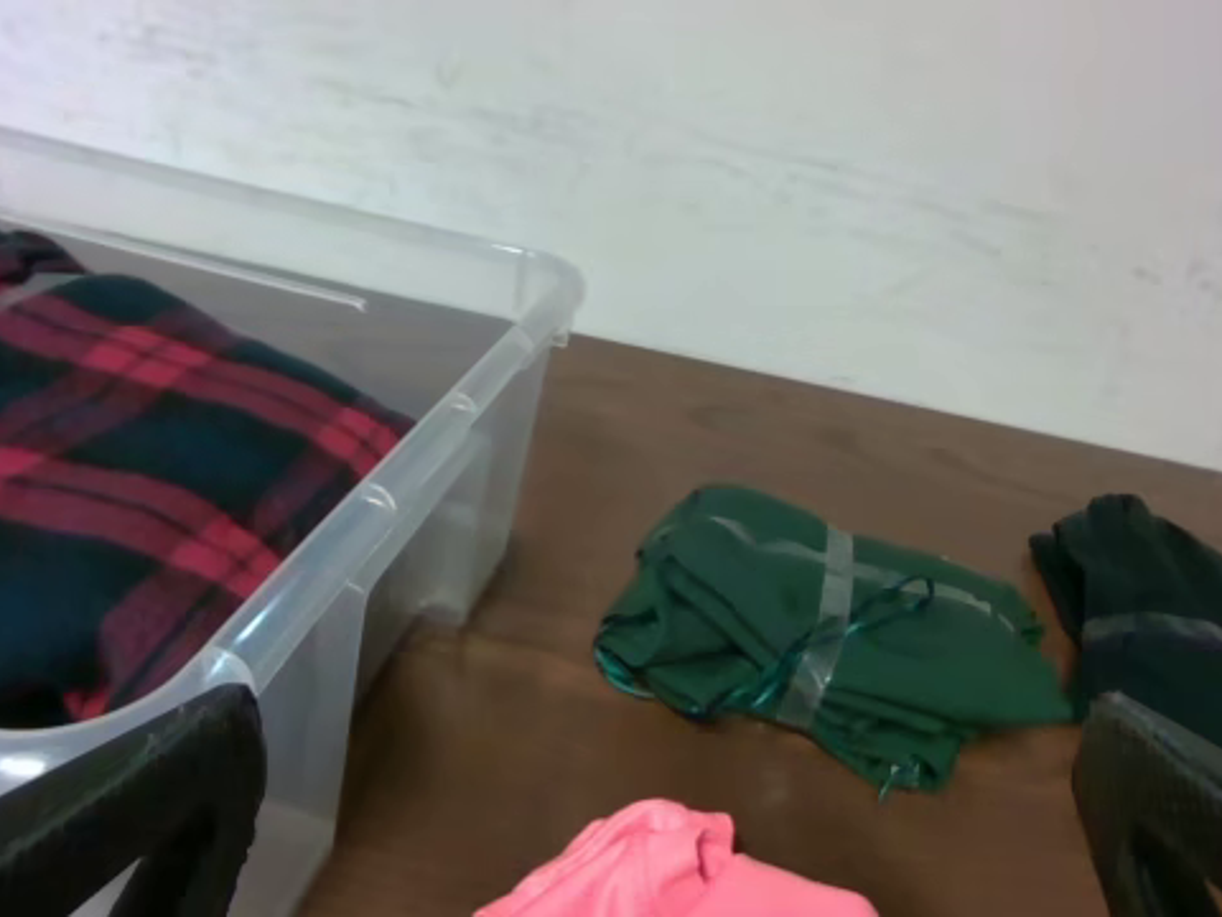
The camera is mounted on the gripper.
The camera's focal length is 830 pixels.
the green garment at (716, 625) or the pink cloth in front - The pink cloth.
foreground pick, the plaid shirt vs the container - The plaid shirt.
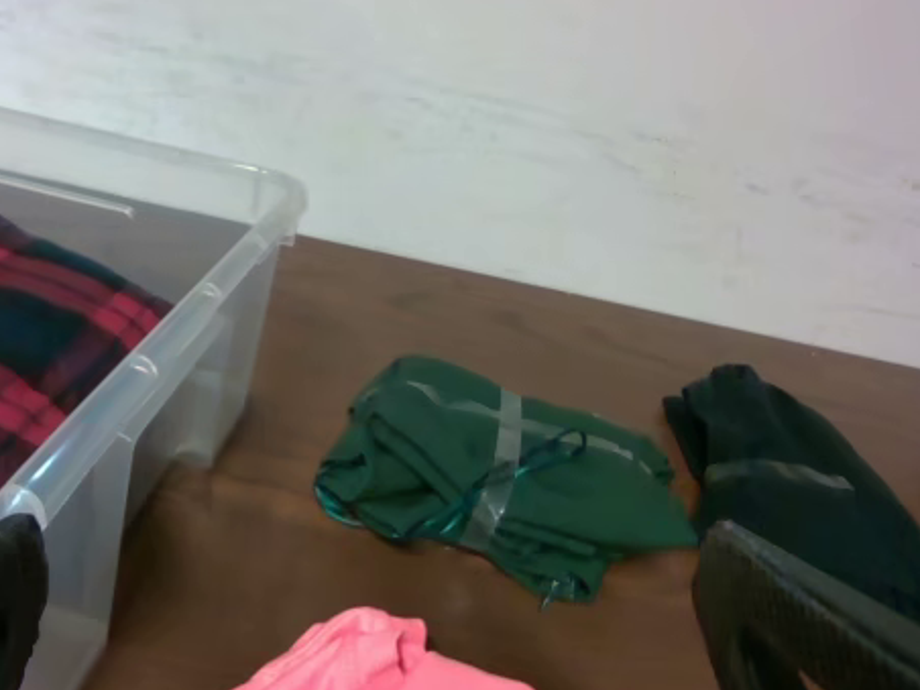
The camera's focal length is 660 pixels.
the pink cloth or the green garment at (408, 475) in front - The pink cloth.
